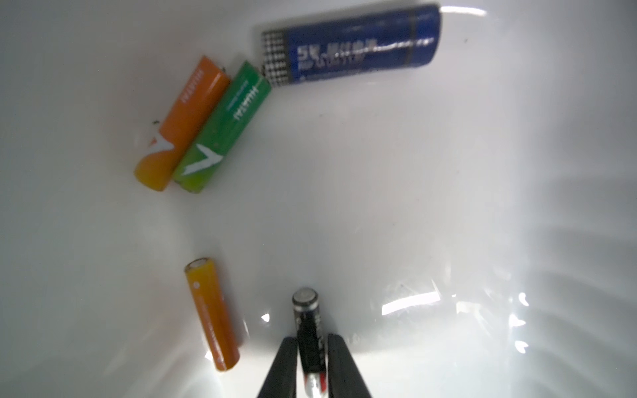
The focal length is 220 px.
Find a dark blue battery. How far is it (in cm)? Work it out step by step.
Position in the image: (392, 39)
Edges: (264, 61), (439, 32)
Span in pixels = √((439 − 264)² + (61 − 32)²) = 177 px
Actual span ≈ 4.8 cm
Depth = focal length × actual span / span in pixels = 220 × 4.8 / 177 = 6.0 cm
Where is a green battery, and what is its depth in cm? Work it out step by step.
Position in the image: (248, 90)
Edges: (184, 188), (259, 72)
Span in pixels = √((259 − 184)² + (188 − 72)²) = 138 px
Actual span ≈ 4.2 cm
Depth = focal length × actual span / span in pixels = 220 × 4.2 / 138 = 6.7 cm
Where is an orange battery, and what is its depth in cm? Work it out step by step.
Position in the image: (209, 82)
Edges: (145, 185), (217, 67)
Span in pixels = √((217 − 145)² + (185 − 67)²) = 138 px
Actual span ≈ 4.2 cm
Depth = focal length × actual span / span in pixels = 220 × 4.2 / 138 = 6.7 cm
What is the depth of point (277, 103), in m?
0.071
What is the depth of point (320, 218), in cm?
8.0
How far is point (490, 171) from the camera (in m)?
0.073
